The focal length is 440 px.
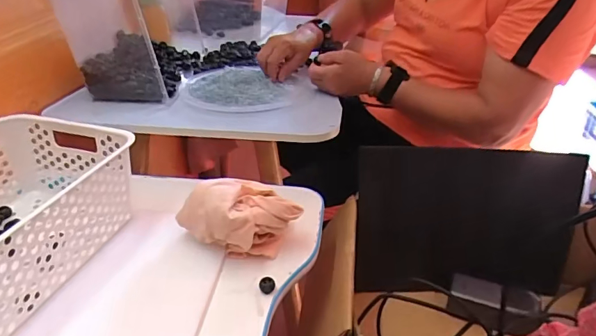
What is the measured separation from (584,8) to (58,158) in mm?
792

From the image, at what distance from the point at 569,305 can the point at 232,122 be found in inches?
24.13

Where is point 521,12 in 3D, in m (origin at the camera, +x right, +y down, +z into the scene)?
(0.341, -0.237, 0.675)

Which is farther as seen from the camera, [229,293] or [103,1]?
[103,1]

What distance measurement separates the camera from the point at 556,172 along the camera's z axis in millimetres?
688

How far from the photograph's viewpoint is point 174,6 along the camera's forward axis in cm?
112.9

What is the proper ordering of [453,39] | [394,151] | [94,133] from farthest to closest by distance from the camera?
[453,39]
[394,151]
[94,133]

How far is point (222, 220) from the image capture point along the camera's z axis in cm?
50.7

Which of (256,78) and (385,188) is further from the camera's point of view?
(256,78)

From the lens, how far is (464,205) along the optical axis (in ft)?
2.407

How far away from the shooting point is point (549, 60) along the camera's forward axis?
68.6cm

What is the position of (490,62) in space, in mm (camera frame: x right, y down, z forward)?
(308, -169, 708)

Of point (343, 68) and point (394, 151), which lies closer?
point (394, 151)

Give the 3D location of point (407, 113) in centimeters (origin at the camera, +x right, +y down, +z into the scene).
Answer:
(19.2, -9.6, 78.0)

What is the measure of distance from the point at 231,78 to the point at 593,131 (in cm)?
164.7

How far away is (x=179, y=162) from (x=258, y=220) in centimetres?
103.7

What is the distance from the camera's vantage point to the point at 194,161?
1.543 metres

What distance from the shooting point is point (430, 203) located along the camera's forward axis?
73.2 centimetres

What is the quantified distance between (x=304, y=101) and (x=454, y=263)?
0.379m

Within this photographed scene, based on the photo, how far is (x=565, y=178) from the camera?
27.03 inches

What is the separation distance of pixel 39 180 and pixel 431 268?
627 millimetres

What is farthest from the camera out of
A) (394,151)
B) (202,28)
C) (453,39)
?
(202,28)

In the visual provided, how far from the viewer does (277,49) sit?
0.833 m
